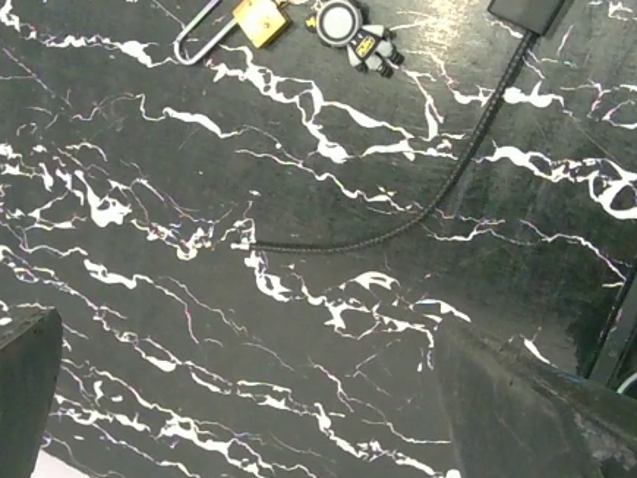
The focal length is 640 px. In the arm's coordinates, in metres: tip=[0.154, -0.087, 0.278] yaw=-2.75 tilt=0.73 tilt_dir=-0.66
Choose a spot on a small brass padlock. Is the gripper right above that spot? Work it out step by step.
Small brass padlock: at (265, 16)
Where the gripper would land: (429, 175)
Offset right in the picture ≈ -0.106 m
Offset up in the picture ≈ 0.095 m
Picture right, in the arm's axes = (cos(yaw), sin(yaw)) = (cos(-2.75), sin(-2.75)) = (-0.924, -0.382)
Picture up, in the arm's axes = (-sin(yaw), cos(yaw)) = (0.382, -0.924)
Move = offset right × picture right + offset up × picture up = -0.106 × (-0.924, -0.382) + 0.095 × (0.382, -0.924) = (0.134, -0.047) m
Goal = tip + move = (0.154, -0.087) + (0.134, -0.047) = (0.288, -0.134) m
Distance to move = √(0.134² + (-0.047)²) = 0.142 m
Lined up (within 0.02 m)? 0.142 ≥ 0.02, so no
